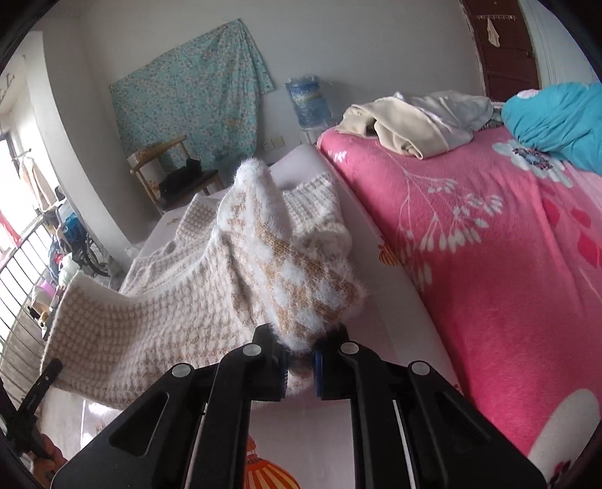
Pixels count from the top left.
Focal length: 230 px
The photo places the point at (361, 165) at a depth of 41.4 cm.
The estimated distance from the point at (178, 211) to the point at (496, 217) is 81.2 cm.
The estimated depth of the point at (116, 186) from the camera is 129.9 cm.
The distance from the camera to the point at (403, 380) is 6.6 cm.
